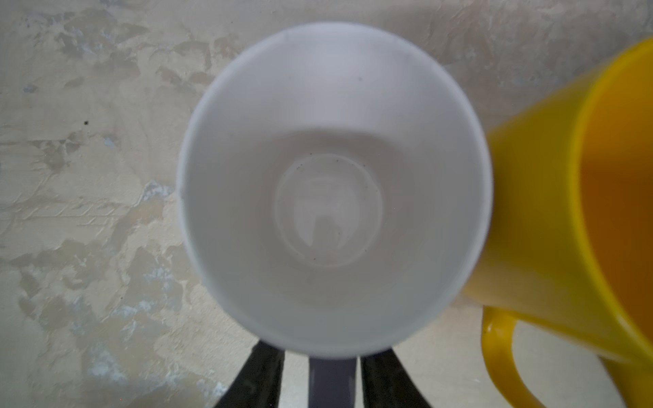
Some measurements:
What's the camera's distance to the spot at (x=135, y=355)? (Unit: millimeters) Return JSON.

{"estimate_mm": 138}

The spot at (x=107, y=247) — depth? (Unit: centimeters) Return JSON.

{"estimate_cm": 14.6}

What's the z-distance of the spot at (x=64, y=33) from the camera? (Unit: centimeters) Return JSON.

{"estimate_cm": 16.5}

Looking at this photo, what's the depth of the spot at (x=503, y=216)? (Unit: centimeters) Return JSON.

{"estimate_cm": 6.8}

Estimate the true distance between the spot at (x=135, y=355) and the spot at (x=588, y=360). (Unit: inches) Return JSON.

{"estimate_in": 10.7}

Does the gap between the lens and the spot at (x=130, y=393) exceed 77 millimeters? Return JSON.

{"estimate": true}

